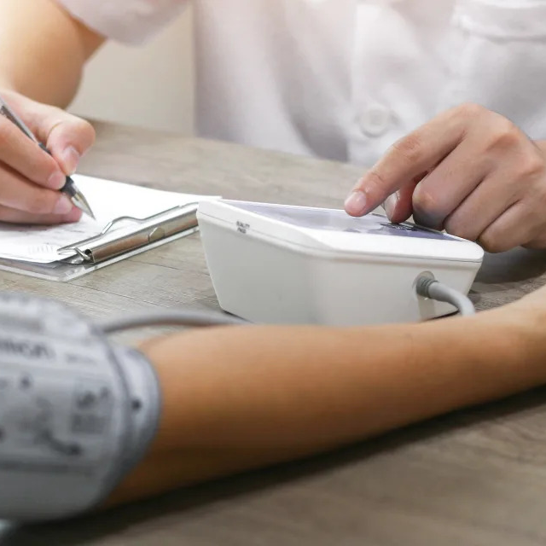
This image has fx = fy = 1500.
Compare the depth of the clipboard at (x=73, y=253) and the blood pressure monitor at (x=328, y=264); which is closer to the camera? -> Closer: the blood pressure monitor
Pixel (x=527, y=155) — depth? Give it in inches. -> The camera is 34.0 inches from pixel (x=527, y=155).
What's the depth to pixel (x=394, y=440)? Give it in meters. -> It's roughly 0.668 meters from the lens.
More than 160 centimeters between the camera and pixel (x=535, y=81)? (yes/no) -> No.
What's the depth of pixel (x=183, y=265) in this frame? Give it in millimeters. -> It's about 874 millimeters away.
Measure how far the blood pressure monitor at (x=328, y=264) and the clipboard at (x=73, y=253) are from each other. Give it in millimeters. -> Close to 185 millimeters.
